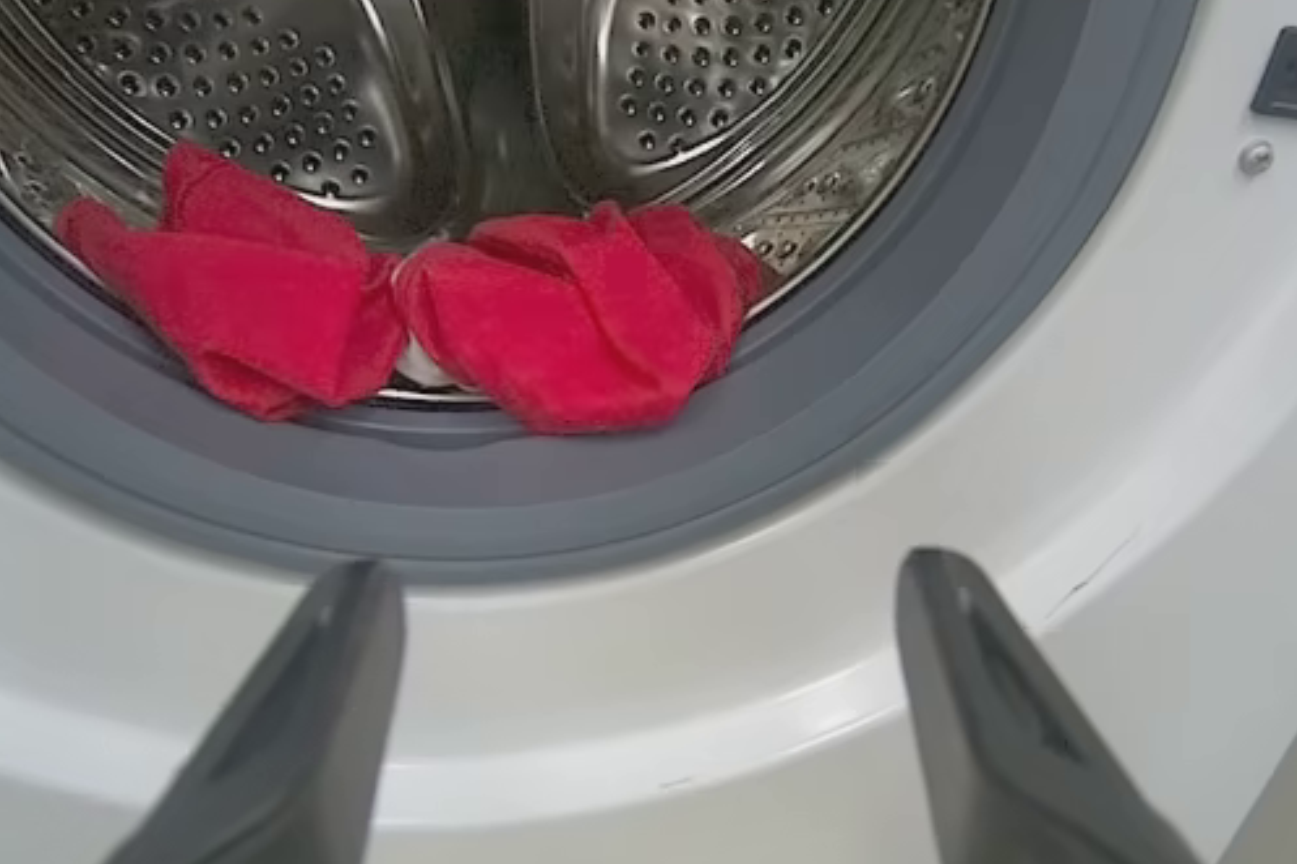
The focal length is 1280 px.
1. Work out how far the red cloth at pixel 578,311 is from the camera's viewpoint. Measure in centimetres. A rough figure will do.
approx. 38 centimetres
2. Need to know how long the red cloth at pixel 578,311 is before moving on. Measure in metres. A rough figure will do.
approx. 0.10 metres
